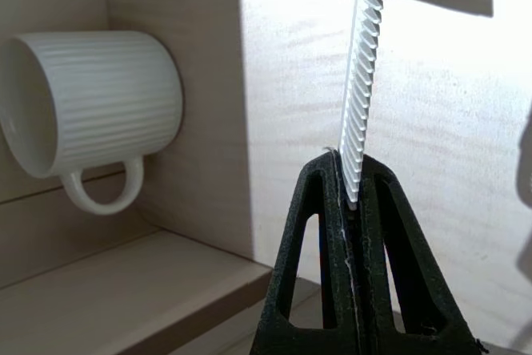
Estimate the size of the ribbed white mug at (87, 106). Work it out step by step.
Actual span ≈ 11.9 cm
Edge pixels: (86, 32), (90, 212)
Span in the image = sqrt((90 - 86)^2 + (212 - 32)^2) = 180 px
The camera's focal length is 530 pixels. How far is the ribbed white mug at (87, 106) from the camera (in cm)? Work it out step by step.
Depth = focal length * actual span / span in the image = 530 * 11.9 / 180 = 35.0 cm
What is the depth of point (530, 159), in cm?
23.5
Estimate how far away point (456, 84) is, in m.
0.246
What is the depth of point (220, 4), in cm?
33.0
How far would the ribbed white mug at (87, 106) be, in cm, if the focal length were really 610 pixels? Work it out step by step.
Depth = focal length * actual span / span in the image = 610 * 11.9 / 180 = 40.3 cm
